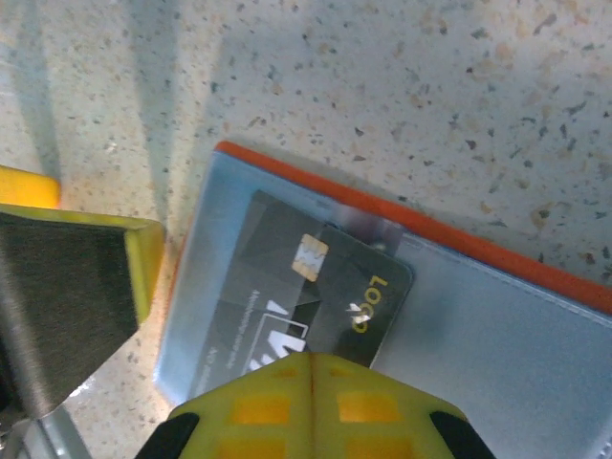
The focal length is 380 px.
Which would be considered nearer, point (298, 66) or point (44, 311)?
point (44, 311)

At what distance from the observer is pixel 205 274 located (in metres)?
0.14

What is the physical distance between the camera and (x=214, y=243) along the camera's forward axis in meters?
0.13

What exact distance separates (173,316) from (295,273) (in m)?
0.06

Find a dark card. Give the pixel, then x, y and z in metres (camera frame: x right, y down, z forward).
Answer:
[316,297], at (0.003, 0.019, 0.111)

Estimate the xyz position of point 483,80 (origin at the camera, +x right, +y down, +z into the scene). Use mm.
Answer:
(43, -37, 90)

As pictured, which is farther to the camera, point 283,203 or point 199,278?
point 199,278

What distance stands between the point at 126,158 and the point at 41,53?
0.11 metres

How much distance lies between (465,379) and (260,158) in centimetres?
8.9

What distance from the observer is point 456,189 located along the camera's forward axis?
9.4 cm

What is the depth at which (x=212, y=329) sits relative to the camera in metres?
0.13

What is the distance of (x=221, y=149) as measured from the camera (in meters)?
0.14

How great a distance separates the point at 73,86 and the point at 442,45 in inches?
7.41

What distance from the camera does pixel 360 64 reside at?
0.11m

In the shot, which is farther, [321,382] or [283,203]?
[283,203]

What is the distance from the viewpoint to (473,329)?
0.294 ft

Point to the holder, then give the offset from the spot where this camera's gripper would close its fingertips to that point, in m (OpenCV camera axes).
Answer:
(497, 325), offset (0.043, -0.013, -0.006)

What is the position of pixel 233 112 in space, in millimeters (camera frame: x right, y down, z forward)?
(-26, -43, 134)

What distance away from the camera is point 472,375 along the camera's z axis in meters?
0.09
